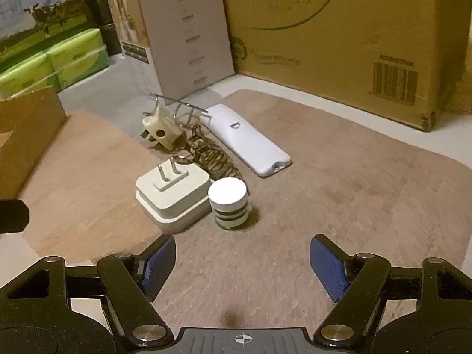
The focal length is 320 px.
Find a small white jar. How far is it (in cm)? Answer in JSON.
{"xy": [230, 203], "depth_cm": 24.7}
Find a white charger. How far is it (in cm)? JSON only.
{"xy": [173, 195], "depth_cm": 26.6}
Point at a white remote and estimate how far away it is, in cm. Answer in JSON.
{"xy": [250, 142], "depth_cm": 33.9}
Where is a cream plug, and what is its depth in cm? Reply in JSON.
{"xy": [160, 130], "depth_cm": 35.3}
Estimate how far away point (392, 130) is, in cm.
33.6
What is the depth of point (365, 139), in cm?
33.0
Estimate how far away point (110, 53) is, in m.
0.714
